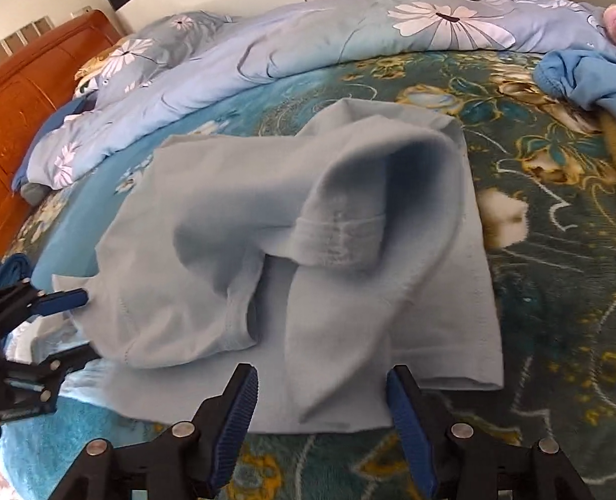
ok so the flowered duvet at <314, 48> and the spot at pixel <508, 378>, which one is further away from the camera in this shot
The flowered duvet at <314, 48> is further away.
